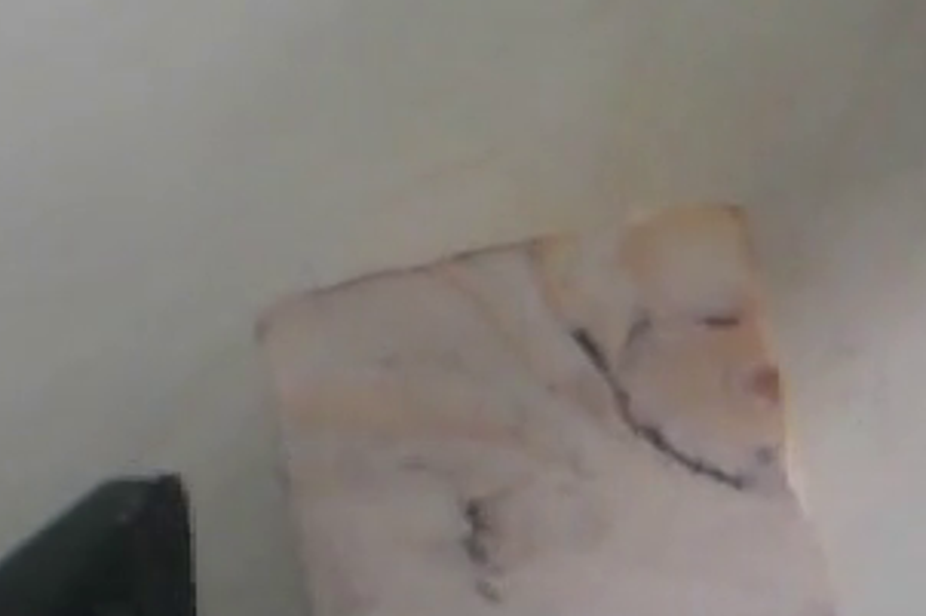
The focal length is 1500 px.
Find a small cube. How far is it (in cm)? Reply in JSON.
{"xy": [565, 553], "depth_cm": 11.6}
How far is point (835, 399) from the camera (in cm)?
15.5
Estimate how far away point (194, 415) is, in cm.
15.7
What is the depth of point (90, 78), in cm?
16.1
